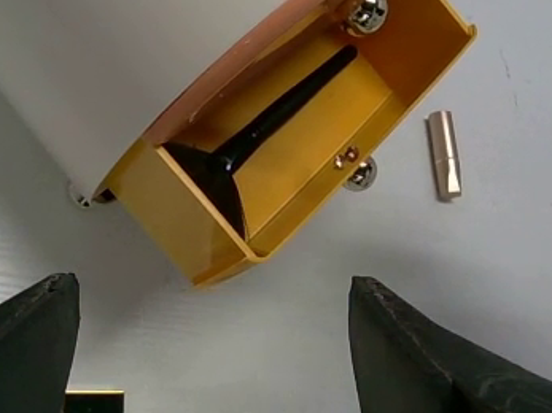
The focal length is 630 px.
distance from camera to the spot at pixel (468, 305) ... 56 cm.
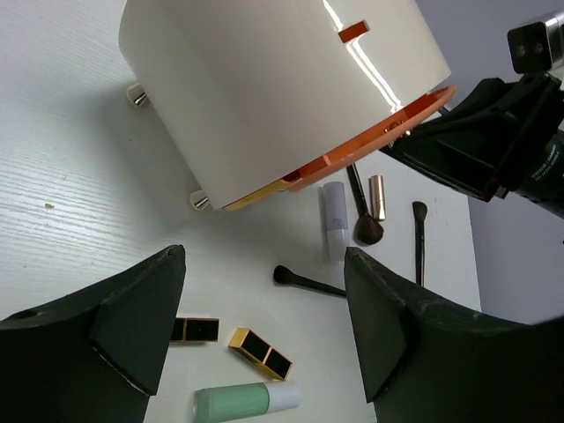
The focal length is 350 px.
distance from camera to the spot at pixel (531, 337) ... 4 cm.
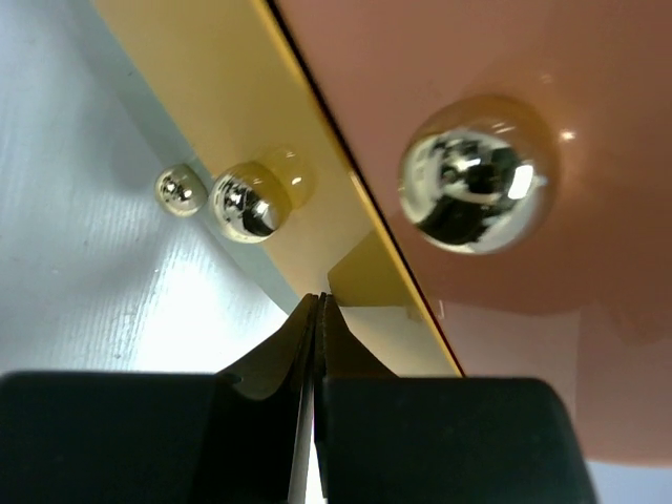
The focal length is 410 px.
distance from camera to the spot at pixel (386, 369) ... 8 cm.
